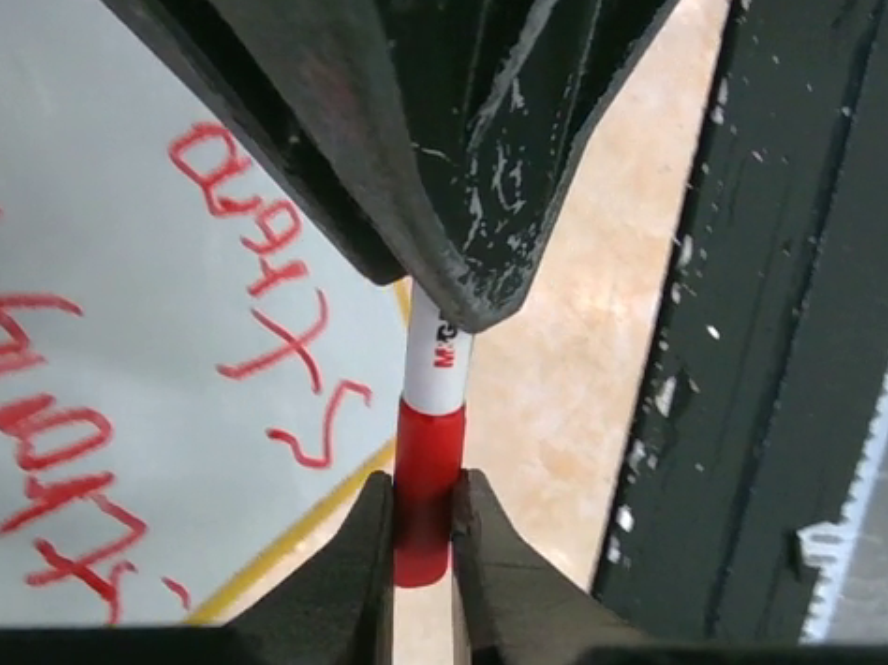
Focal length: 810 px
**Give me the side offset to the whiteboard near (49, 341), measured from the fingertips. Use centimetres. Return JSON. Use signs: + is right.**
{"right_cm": -9.1}

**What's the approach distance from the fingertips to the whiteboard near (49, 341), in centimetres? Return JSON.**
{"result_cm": 5.1}

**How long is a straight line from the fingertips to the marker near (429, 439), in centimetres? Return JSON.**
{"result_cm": 2.1}

